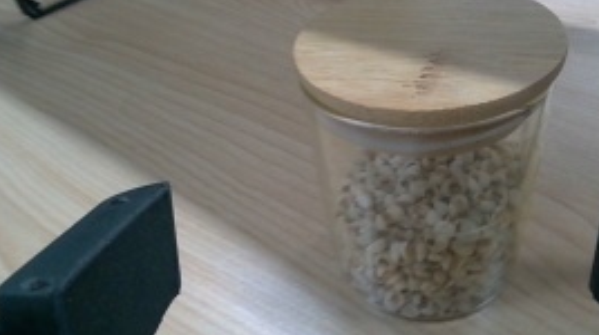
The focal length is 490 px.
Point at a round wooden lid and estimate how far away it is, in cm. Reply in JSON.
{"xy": [430, 54], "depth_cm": 11.5}
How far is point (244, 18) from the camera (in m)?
0.343
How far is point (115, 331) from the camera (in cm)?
7.4
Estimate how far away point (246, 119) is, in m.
0.252
